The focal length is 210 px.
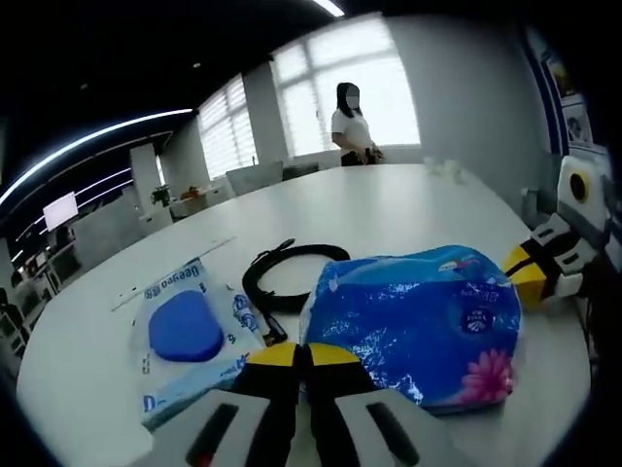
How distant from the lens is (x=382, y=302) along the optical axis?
4.00 inches

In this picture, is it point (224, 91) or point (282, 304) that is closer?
point (282, 304)

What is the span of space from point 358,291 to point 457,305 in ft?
0.204

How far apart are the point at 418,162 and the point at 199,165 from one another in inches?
162.03

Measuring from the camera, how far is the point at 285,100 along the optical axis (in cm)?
217.2

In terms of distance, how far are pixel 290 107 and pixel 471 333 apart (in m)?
2.806

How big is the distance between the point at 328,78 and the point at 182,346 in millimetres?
2571

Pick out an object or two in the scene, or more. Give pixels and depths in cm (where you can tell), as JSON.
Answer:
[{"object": "blue tissue pack", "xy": [418, 326], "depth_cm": 9.4}, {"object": "coiled black cable", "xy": [292, 270]}, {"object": "white table", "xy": [408, 204], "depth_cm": 39.4}, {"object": "person", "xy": [352, 125]}]

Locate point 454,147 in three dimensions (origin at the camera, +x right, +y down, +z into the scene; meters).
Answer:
(1.312, -0.893, 1.327)

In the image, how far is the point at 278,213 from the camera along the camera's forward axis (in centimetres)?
51.3

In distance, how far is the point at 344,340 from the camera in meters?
0.100

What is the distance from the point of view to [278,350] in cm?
9.7

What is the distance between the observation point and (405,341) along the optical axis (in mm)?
92

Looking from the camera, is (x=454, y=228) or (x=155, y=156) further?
(x=155, y=156)

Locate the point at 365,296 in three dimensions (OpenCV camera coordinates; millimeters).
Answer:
(31, 26, 106)

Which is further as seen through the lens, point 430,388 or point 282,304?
point 282,304

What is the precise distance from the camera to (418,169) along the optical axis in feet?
2.909

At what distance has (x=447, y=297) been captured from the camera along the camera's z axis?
97 millimetres
